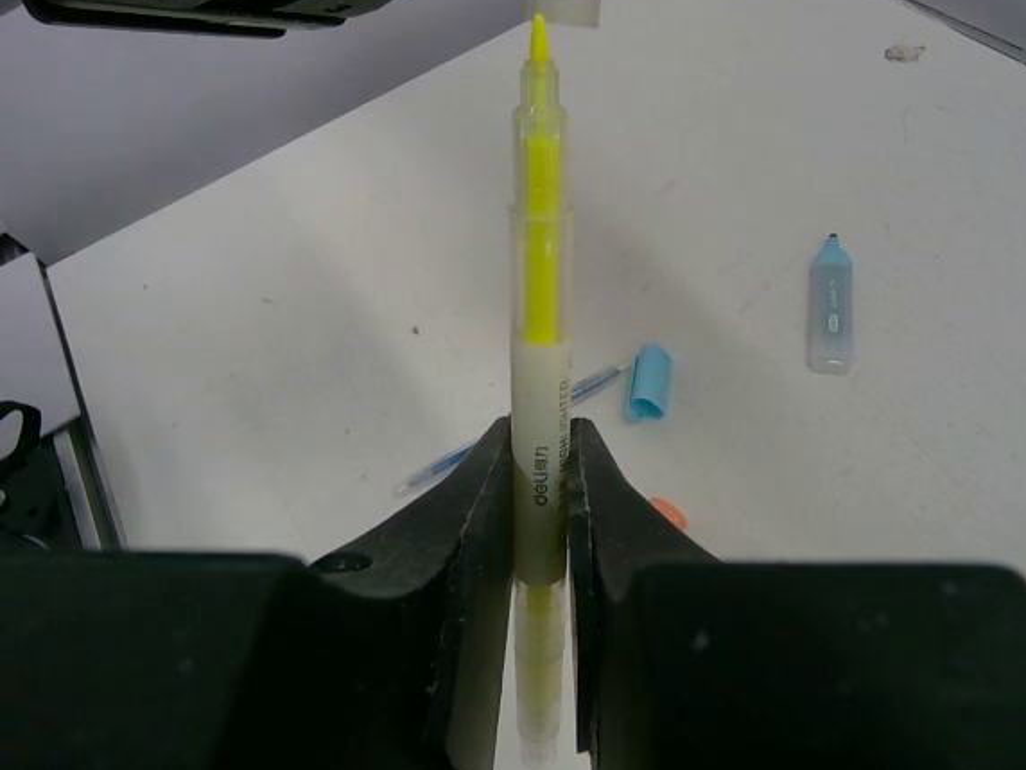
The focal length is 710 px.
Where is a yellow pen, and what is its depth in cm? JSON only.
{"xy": [540, 218], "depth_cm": 10.3}
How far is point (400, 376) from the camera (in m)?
0.45
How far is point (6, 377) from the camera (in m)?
0.48
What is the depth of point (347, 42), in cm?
61.2
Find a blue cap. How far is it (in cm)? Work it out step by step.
Location: (648, 402)
Opposite edges: (646, 418), (654, 343)
Size in pixels = √((654 − 646)² + (418 − 343)²) = 75 px
Physical size ≈ 4.4 cm
Distance from the camera = focal length × physical size ÷ size in pixels = 710 × 4.4 ÷ 75 = 41.7 cm
